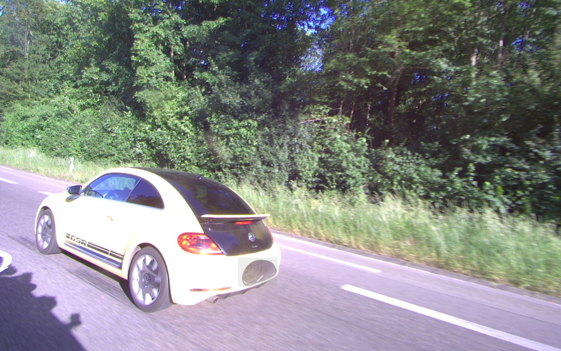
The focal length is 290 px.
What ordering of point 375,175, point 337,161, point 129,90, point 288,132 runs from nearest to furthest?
point 375,175 → point 337,161 → point 288,132 → point 129,90

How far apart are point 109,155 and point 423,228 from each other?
67.1ft

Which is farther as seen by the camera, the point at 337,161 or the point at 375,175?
the point at 337,161

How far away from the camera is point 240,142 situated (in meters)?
13.6

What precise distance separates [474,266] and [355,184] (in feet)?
17.1

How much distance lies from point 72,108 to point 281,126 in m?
19.9

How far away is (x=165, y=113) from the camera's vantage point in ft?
55.9

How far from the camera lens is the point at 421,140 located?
1261 cm

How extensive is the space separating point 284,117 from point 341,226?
630 cm

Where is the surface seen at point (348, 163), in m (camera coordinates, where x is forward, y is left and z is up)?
(11.47, -2.64, 0.74)

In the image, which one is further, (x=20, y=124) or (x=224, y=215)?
(x=20, y=124)

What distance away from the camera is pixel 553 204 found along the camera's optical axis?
8.08m

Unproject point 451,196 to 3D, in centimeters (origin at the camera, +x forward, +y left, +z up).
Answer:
(974, -575, -41)

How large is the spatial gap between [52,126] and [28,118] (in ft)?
22.7

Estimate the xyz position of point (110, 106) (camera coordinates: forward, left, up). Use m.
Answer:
(22.79, 13.58, 5.87)

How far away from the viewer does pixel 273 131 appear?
12.6m

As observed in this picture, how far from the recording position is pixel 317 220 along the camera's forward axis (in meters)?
8.81

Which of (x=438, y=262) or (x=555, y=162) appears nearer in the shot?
(x=438, y=262)

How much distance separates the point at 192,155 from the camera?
49.2 ft

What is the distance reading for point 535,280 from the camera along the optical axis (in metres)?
5.92

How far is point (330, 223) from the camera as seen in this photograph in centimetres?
849

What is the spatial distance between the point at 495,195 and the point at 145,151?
17772mm

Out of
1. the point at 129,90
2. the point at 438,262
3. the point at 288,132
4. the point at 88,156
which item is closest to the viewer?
the point at 438,262
